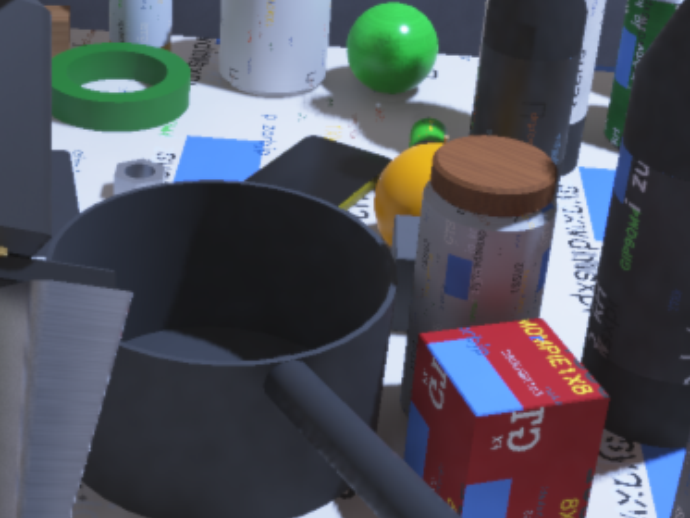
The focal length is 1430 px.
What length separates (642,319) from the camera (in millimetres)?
723

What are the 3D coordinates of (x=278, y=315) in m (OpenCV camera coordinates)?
(-0.037, 0.031, 0.796)

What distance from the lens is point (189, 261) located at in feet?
2.567

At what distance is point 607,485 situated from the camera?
726 millimetres

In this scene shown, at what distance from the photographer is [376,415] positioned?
0.710 meters

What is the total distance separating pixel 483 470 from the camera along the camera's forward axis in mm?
643

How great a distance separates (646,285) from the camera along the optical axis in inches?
28.12

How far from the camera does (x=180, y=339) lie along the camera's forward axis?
2.600ft

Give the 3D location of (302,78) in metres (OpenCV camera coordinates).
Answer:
(-0.032, -0.136, 1.078)

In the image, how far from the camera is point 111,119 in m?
1.008

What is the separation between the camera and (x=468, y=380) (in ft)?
2.120
